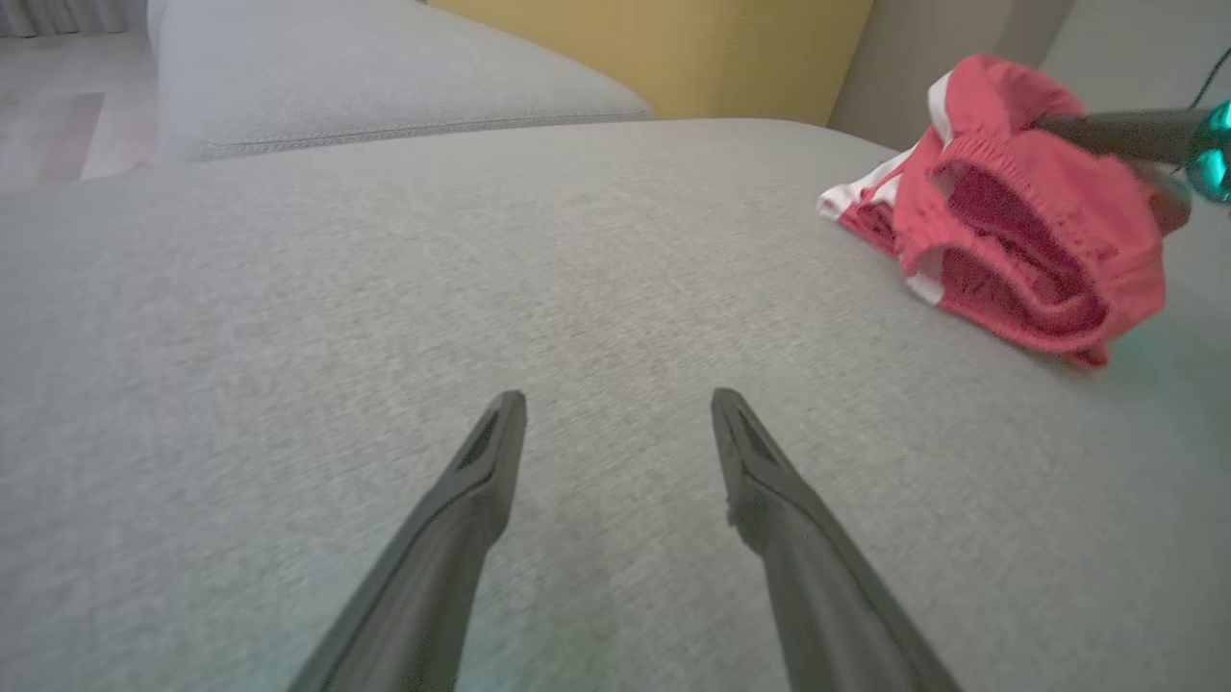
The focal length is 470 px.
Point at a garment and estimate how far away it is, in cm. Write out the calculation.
Location: (1011, 217)
Endpoints: (925, 133), (1126, 331)
Span in pixels = sqrt((1126 - 925)**2 + (331 - 133)**2) = 282 px
Actual span ~ 12.4 cm
Distance = focal length * actual span / span in pixels = 470 * 12.4 / 282 = 20.7 cm
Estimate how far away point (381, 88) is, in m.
0.486
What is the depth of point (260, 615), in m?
0.089
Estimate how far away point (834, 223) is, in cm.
27.6
